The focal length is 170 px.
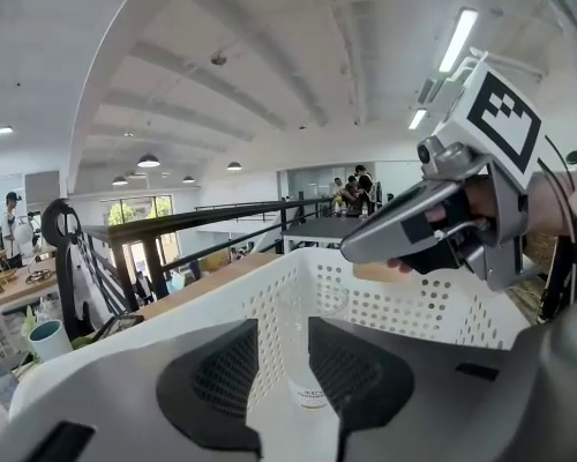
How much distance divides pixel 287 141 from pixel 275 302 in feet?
20.358

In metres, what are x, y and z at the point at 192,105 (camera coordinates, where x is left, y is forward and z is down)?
(2.335, 3.405, -3.097)

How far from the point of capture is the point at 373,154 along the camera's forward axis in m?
4.773

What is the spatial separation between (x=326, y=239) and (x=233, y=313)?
4.078 ft

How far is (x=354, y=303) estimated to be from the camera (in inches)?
9.46

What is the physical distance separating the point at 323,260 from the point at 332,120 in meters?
6.126

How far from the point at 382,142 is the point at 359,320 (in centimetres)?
588.2

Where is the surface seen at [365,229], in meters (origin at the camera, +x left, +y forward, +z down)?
(-0.066, 0.142, -0.002)

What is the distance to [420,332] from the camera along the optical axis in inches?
7.54

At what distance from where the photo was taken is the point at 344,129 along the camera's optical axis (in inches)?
195.09

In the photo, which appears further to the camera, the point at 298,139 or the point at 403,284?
the point at 298,139

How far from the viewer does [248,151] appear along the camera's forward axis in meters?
6.044

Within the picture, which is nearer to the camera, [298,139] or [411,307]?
[411,307]

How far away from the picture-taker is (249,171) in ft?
20.381

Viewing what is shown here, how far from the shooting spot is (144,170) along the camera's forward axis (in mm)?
4587

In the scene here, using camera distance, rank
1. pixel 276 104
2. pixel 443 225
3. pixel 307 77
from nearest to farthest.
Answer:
1. pixel 443 225
2. pixel 307 77
3. pixel 276 104

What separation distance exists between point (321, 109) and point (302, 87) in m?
1.258

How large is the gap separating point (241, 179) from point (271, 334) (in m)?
6.744

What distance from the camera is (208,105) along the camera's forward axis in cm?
357.6

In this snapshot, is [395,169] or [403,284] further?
[395,169]

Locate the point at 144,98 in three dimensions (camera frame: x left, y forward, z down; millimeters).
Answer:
(3004, 2493, -2830)

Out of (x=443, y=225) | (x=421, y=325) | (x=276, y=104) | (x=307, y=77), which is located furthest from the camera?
(x=276, y=104)

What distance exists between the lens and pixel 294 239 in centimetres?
148.0
